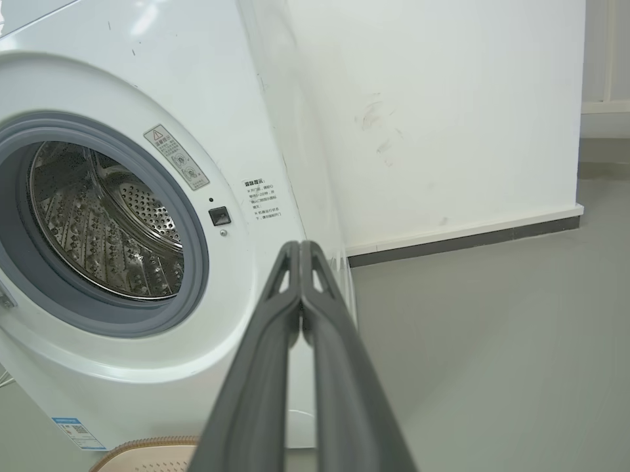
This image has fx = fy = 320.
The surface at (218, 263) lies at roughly 42.5cm from the camera.
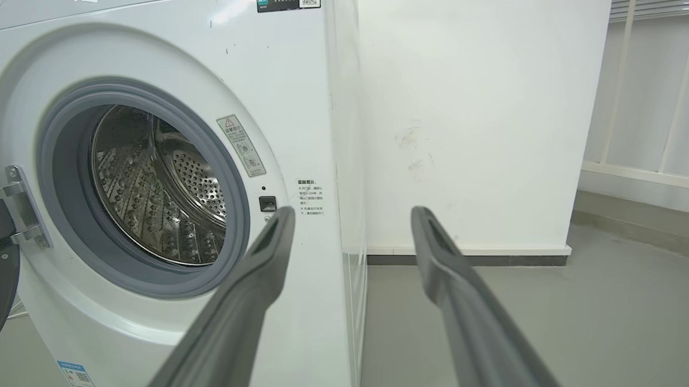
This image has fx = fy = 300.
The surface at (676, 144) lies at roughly 113.1cm from the camera.
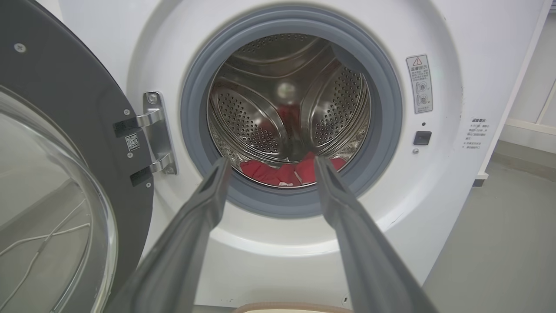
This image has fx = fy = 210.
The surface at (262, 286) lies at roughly 47.9cm from the camera.
